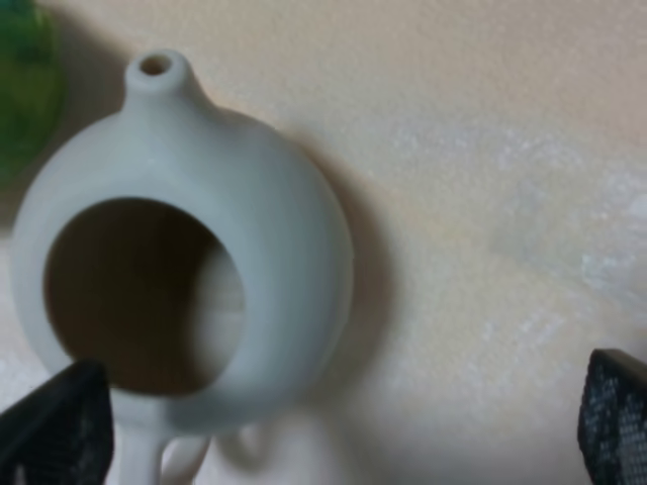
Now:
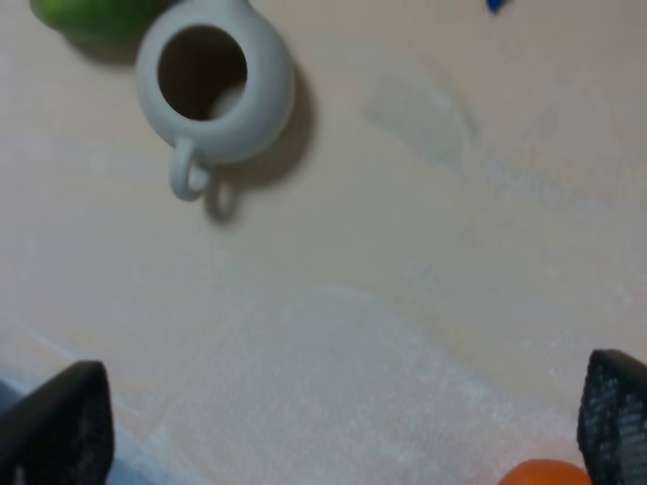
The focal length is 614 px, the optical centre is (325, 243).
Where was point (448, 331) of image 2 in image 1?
out of view
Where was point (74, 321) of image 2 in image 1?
out of view
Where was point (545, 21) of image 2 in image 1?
out of view
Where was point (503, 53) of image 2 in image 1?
out of view
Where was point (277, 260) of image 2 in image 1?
out of view
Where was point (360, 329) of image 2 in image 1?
out of view
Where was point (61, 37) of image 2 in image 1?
out of view
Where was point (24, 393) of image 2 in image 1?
out of view
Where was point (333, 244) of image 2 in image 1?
out of view
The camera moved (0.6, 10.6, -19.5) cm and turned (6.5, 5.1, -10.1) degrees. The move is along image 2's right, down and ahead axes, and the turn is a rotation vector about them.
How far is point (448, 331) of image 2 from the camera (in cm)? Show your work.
Same point in image 1: out of view, so can't triangulate
Estimated depth ≈ 37.8 cm
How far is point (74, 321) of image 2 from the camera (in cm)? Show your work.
Same point in image 1: out of view, so can't triangulate
Estimated depth ≈ 39.9 cm
